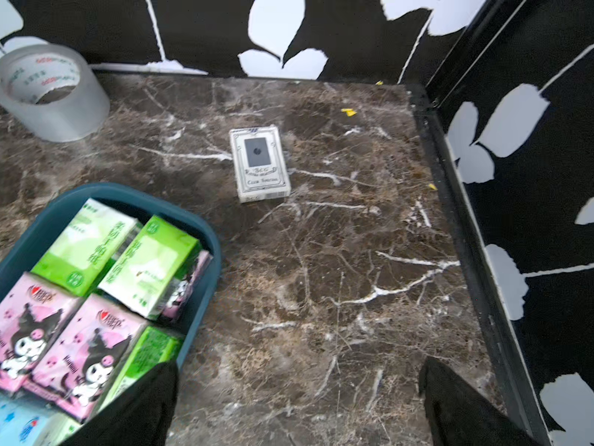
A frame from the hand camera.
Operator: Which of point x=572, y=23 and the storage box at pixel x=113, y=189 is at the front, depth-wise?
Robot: The storage box at pixel x=113, y=189
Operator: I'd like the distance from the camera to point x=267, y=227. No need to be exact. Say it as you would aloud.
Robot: Thirty-two centimetres
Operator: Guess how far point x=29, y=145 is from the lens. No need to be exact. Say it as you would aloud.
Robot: Thirty-one centimetres
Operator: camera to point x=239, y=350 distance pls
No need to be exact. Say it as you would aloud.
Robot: Twenty-six centimetres
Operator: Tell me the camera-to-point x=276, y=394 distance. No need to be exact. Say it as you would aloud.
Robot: Twenty-five centimetres
